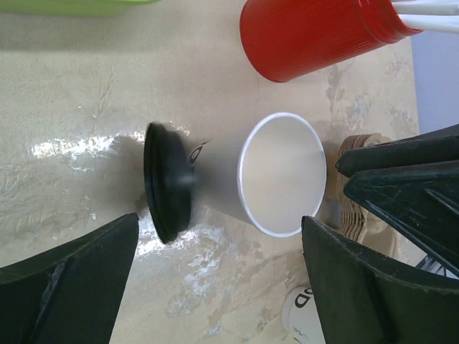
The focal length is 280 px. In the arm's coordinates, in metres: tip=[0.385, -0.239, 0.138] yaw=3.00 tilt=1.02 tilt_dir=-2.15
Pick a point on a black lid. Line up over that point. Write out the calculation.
Black lid: at (168, 175)
Where the gripper would land: (184, 213)
Gap right in the picture ≈ -0.013 m
Gap up in the picture ≈ 0.024 m
Picture right, in the arm's axes = (cos(yaw), sin(yaw)) = (cos(3.00), sin(3.00)) = (-0.990, 0.141)
Picture up, in the arm's axes = (-sin(yaw), cos(yaw)) = (-0.141, -0.990)
Move = gap right × picture right + gap up × picture up = -0.013 × (-0.990, 0.141) + 0.024 × (-0.141, -0.990) = (0.009, -0.026) m
New position = tip + move = (0.385, -0.239) + (0.009, -0.026) = (0.394, -0.265) m
Length of the move = √(0.009² + (-0.026)²) = 0.028 m
Lined up already (within 0.02 m)? 0.028 ≥ 0.02, so no
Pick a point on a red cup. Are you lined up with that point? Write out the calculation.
Red cup: at (292, 39)
Where the gripper would land: (184, 213)
Gap right in the picture ≈ 0.118 m
Gap up in the picture ≈ 0.160 m
Picture right, in the arm's axes = (cos(yaw), sin(yaw)) = (cos(3.00), sin(3.00)) = (-0.990, 0.141)
Picture up, in the arm's axes = (-sin(yaw), cos(yaw)) = (-0.141, -0.990)
Move = gap right × picture right + gap up × picture up = 0.118 × (-0.990, 0.141) + 0.160 × (-0.141, -0.990) = (-0.139, -0.142) m
New position = tip + move = (0.385, -0.239) + (-0.139, -0.142) = (0.246, -0.381) m
Length of the move = √((-0.139)² + (-0.142)²) = 0.199 m
Lined up (within 0.02 m)? 0.199 ≥ 0.02, so no
